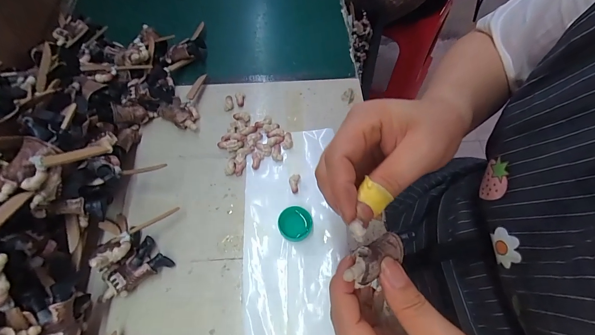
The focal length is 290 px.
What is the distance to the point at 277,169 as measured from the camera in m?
0.310

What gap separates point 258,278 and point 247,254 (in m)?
0.025

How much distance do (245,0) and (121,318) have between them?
2.320 ft

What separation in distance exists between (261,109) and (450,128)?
211 mm

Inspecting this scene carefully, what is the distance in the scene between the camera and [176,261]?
0.270 metres

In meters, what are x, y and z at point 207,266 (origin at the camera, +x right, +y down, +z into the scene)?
(-0.084, 0.092, 0.269)

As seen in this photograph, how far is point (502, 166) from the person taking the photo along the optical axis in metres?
0.265

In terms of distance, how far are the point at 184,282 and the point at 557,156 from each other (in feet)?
1.058

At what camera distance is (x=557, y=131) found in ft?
0.732

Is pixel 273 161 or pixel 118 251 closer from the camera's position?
pixel 118 251

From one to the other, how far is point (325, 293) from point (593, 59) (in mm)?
271

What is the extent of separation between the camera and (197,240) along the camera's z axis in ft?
0.919

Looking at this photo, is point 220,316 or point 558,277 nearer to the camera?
point 558,277

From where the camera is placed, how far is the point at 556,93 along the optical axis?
0.741ft

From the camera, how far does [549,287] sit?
7.75 inches

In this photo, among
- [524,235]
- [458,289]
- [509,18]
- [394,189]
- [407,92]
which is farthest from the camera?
[407,92]

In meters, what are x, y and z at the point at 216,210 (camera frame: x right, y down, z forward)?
(-0.082, 0.044, 0.292)

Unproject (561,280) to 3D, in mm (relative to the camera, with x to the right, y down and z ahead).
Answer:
(173, 74, 189)

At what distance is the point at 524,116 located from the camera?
0.816ft

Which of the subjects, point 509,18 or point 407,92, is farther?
point 407,92

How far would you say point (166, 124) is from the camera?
0.335 meters

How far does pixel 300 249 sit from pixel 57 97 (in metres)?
0.261

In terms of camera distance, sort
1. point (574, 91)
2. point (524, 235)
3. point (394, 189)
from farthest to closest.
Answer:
point (524, 235)
point (574, 91)
point (394, 189)
